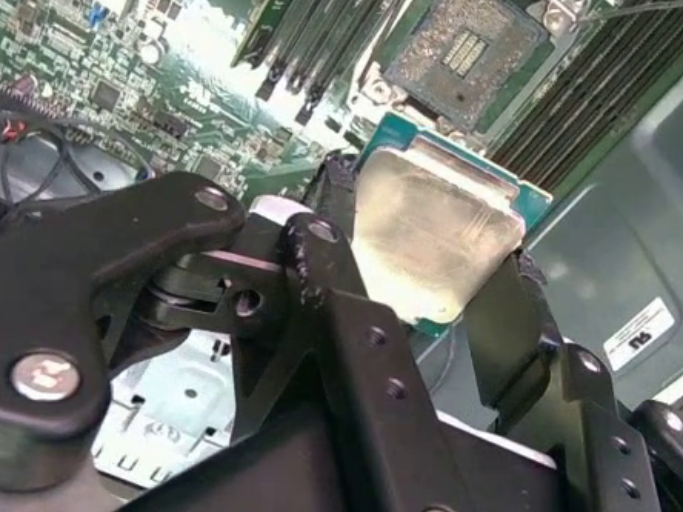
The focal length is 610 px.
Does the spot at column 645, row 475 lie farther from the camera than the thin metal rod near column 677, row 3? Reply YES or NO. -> NO
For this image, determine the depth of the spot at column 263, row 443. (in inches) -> 2.8
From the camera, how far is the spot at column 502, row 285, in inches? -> 5.7
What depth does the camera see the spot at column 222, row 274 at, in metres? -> 0.103
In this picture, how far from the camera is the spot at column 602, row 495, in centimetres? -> 7.7
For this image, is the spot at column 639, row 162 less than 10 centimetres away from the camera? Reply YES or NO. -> NO
